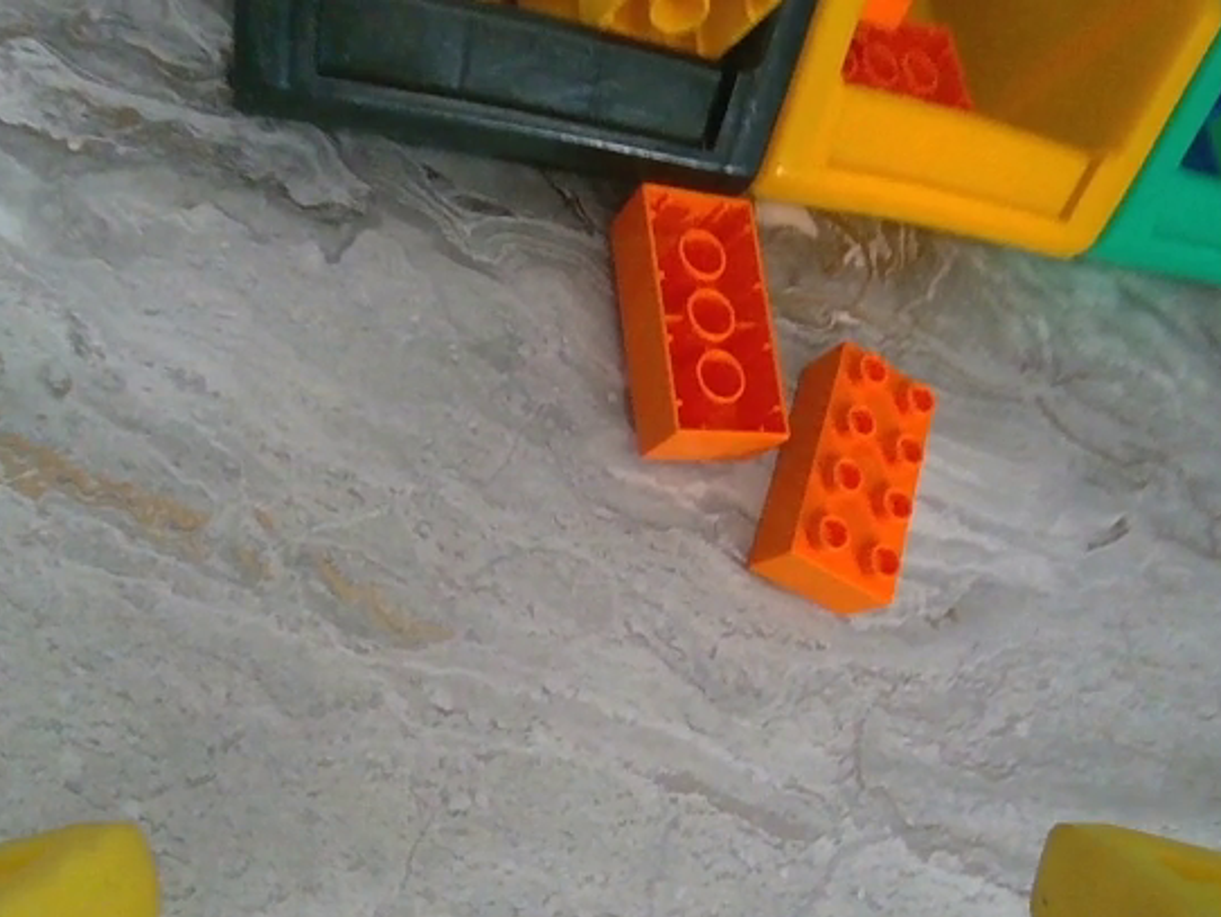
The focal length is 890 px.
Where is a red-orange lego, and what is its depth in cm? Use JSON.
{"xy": [832, 530], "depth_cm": 21.3}
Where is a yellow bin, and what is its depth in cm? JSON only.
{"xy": [1077, 79], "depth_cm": 25.7}
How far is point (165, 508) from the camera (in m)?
0.175
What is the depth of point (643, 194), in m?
0.210
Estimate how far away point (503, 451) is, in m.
0.206
